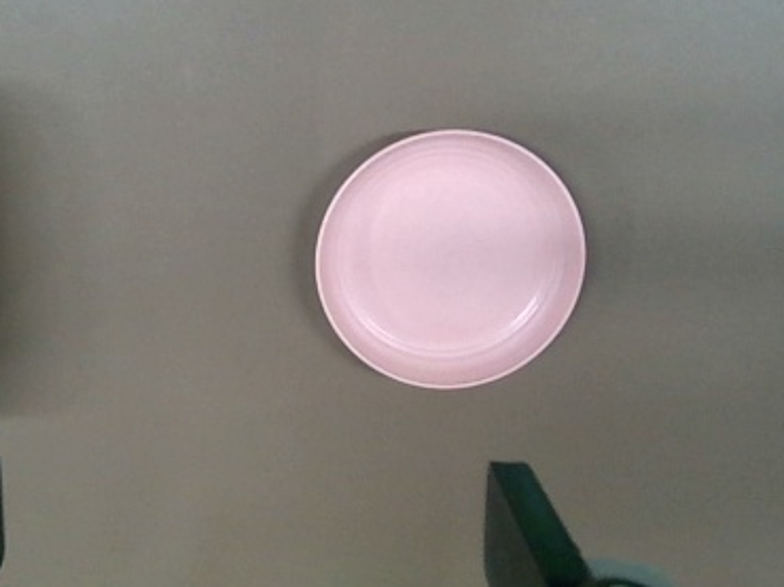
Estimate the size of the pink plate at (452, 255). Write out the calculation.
Physical size ~ 20.2 cm
Opposite edges: (314, 259), (585, 259)
Apparent size = 585 - 314 = 271 px
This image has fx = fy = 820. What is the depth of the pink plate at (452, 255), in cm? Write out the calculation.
Distance = focal length * physical size / apparent size = 820 * 20.2 / 271 = 61.1 cm
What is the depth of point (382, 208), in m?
0.619
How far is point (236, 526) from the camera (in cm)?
67.7
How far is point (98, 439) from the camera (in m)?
0.664
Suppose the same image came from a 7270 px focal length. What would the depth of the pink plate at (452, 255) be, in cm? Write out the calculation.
Distance = focal length * physical size / apparent size = 7270 * 20.2 / 271 = 541.9 cm
